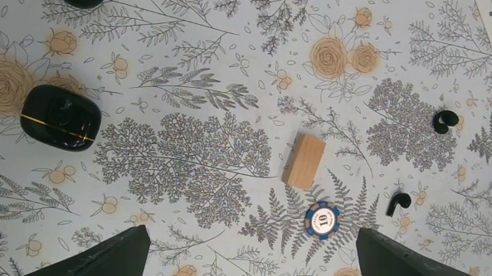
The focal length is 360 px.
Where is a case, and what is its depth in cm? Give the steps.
Location: (61, 116)
Endpoints: (49, 145), (71, 91)
Size in the image = √((71 − 49)² + (145 − 91)²) = 58 px
True size ≈ 4.4 cm
Depth = focal length × true size / size in the image = 360 × 4.4 / 58 = 27.3 cm
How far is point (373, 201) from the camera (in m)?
0.385
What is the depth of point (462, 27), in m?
0.388
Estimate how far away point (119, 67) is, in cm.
29.3
